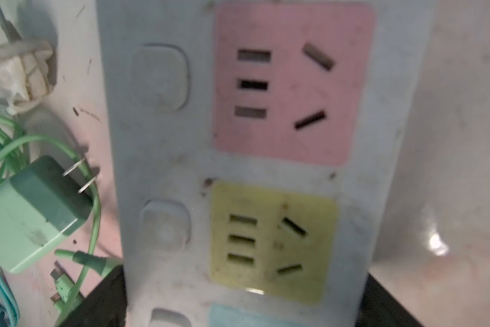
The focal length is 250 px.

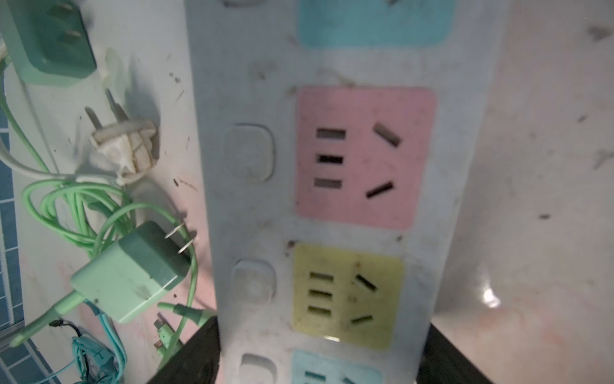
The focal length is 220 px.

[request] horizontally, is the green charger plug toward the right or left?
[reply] left
